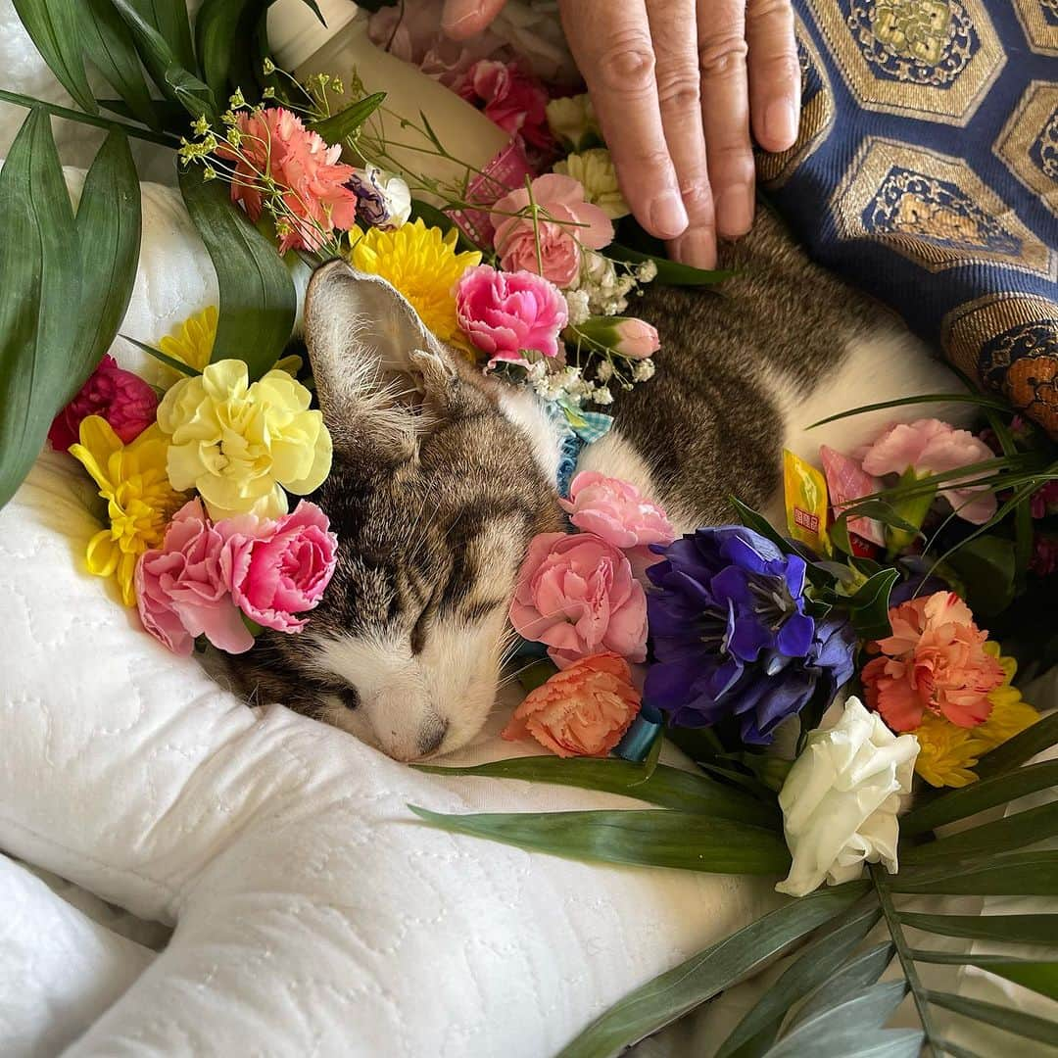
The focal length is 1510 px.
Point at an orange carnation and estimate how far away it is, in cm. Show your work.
Location: (933, 665)
Edges: (901, 730), (962, 600)
Size in the image = √((962 - 901)² + (730 - 600)²) = 144 px
Physical size ≈ 5.0 cm
Distance = focal length × physical size / size in the image = 1510 × 5.0 / 144 = 52.4 cm
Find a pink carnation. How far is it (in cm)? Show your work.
Location: (189, 587)
Edges: (176, 512), (189, 652)
Size in the image = √((189 - 176)² + (652 - 512)²) = 141 px
Physical size ≈ 4.7 cm
Distance = focal length × physical size / size in the image = 1510 × 4.7 / 141 = 50.3 cm
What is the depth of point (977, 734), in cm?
53.3
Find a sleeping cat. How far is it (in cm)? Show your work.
Location: (502, 457)
Edges: (232, 663), (867, 299)
Size in the image = √((867 - 232)² + (663 - 299)²) = 732 px
Physical size ≈ 27.3 cm
Distance = focal length × physical size / size in the image = 1510 × 27.3 / 732 = 56.3 cm
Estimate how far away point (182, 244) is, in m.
0.543
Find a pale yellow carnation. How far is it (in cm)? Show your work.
Location: (245, 440)
Edges: (160, 407), (329, 472)
Size in the image = √((329 - 160)² + (472 - 407)²) = 181 px
Physical size ≈ 5.9 cm
Distance = focal length × physical size / size in the image = 1510 × 5.9 / 181 = 49.2 cm
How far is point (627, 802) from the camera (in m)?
0.491
